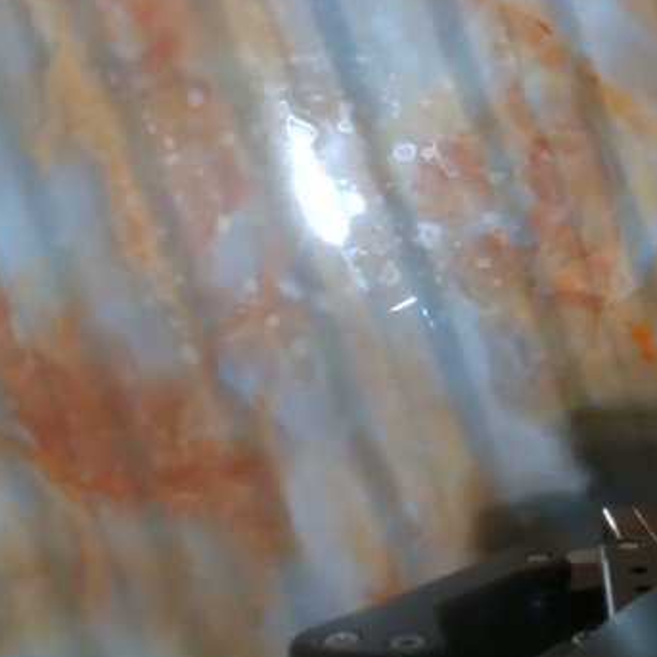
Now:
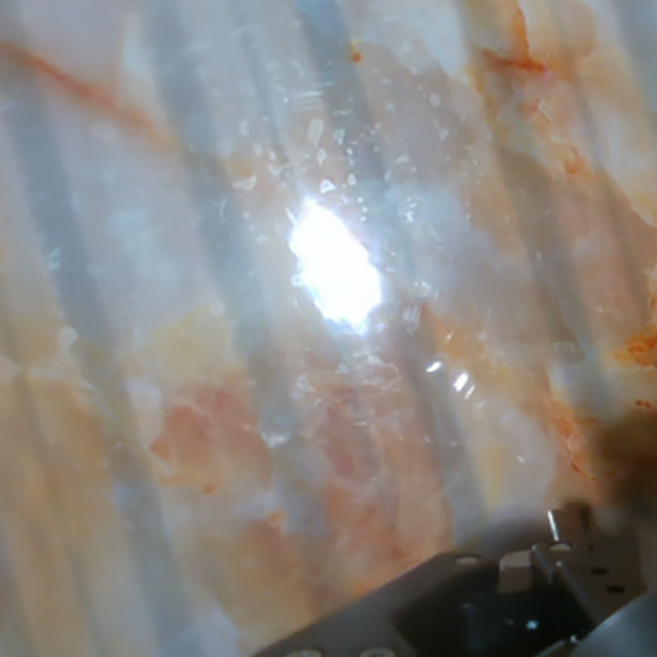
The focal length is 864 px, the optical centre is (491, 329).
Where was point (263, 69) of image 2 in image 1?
out of view
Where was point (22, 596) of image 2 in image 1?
[327, 292]
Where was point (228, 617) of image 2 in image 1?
[470, 302]
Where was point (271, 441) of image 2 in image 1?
[492, 178]
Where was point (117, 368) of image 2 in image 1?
[383, 130]
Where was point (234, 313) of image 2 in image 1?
[462, 88]
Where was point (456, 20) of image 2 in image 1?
out of view
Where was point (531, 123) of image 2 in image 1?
out of view
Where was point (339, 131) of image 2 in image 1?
out of view
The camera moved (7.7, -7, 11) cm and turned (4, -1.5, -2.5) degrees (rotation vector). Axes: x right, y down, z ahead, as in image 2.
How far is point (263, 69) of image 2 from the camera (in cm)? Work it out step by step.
Same point in image 1: out of view, so can't triangulate
Estimated depth ≈ 25.6 cm
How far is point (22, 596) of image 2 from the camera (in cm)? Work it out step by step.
Same point in image 1: (327, 292)
Lens distortion: small
With the camera's turn undone = (327, 292) rotated by (-4, 1.5, 2.5) degrees = (351, 346)
Parallax in x = 351 − 22 = 329 px
Pixels from centre = 351 − 491 = -140 px
Depth = (focal length × move right − pixels from centre × move ahead) ÷ parallax = (864 × 7.7 − (-140) × 11) ÷ 329 = (6652.8 − (-1540)) ÷ 329 = 8192.8 ÷ 329 = 24.9 cm
